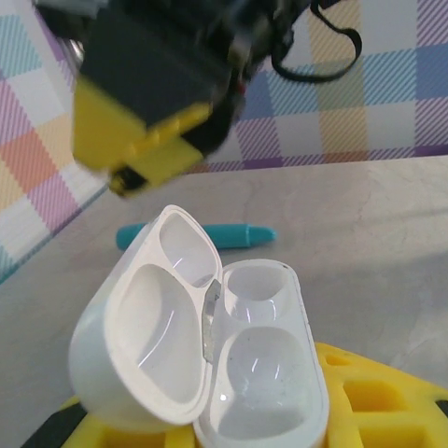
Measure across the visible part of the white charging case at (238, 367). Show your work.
Actual size ≈ 4.1 cm
Edge pixels: (98, 292), (327, 415)
Apparent size = √((327 − 98)² + (415 − 292)²) = 260 px
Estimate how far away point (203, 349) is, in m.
0.069
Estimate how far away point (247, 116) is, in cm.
74.7
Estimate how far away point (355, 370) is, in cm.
7.3
